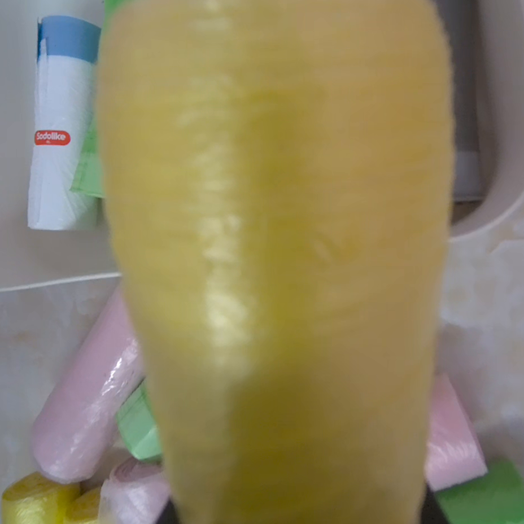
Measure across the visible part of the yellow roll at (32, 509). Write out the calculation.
Actual size ~ 4.6 cm
Opposite edges: (1, 509), (67, 509)
Apparent size = 67 - 1 = 66 px
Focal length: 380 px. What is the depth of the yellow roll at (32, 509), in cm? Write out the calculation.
Depth = focal length * actual size / apparent size = 380 * 4.6 / 66 = 26.5 cm
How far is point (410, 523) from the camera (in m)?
0.060
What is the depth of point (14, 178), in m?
0.302
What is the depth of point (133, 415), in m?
0.254
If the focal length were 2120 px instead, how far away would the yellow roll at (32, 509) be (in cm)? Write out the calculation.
Depth = focal length * actual size / apparent size = 2120 * 4.6 / 66 = 147.8 cm
